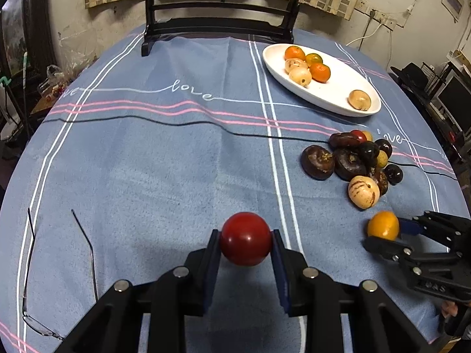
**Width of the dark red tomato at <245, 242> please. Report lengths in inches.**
approx. 1.1 inches

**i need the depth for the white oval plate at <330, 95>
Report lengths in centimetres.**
approx. 32.5 centimetres

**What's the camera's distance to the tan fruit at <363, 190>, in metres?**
approx. 0.196 metres

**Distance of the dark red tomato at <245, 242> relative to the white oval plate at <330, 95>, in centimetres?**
approx. 33.6 centimetres

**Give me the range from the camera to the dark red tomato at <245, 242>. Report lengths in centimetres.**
approx. 10.6 centimetres

